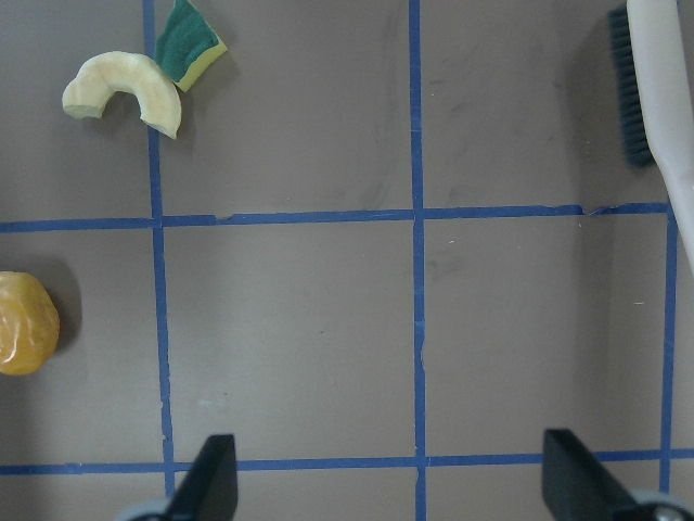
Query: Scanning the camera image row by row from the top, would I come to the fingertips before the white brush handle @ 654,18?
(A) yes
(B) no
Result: B
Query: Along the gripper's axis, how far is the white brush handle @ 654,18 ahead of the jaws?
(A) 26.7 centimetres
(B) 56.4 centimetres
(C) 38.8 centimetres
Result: A
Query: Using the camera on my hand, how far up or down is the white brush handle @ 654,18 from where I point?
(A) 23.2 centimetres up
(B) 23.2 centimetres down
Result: A
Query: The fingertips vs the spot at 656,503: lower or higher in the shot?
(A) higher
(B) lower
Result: A
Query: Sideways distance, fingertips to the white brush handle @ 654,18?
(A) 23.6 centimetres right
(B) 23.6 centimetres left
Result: A
